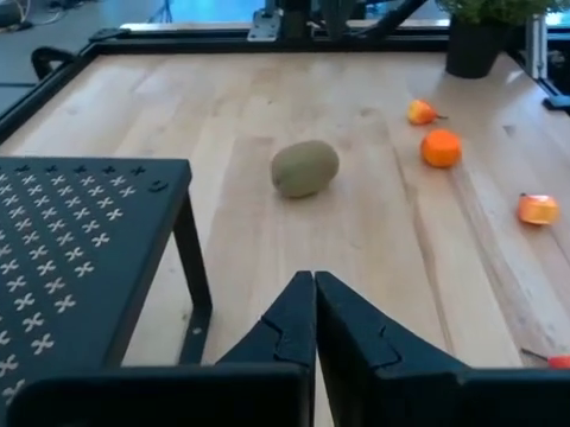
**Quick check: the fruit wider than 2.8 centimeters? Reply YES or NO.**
YES

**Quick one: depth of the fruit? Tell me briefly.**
Approximately 36.2 centimeters.

